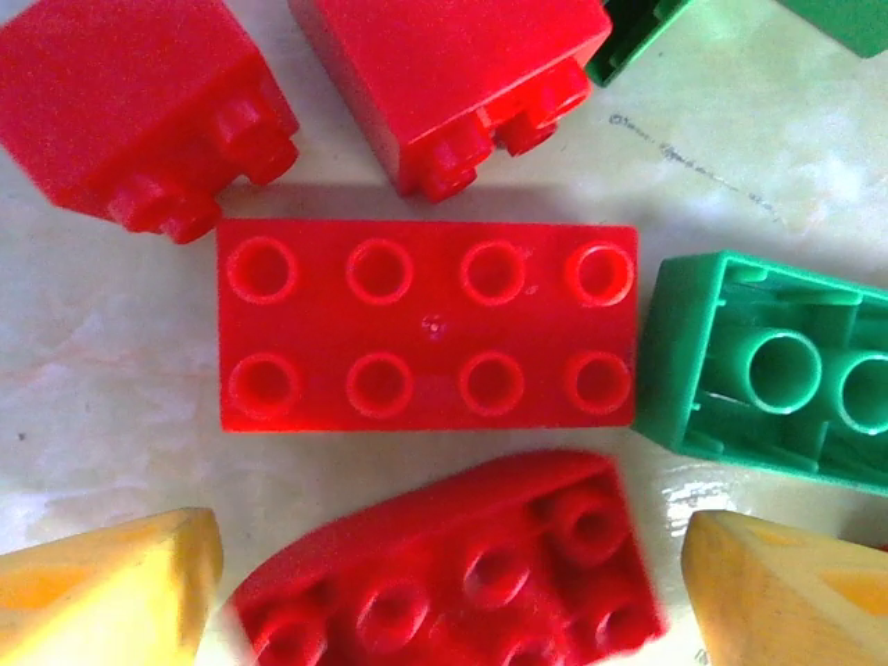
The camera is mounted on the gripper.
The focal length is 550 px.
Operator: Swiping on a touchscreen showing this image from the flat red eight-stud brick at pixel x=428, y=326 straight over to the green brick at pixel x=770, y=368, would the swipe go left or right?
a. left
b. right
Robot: b.
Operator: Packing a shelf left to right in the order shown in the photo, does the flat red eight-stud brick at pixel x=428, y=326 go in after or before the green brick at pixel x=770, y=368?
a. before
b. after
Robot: a.
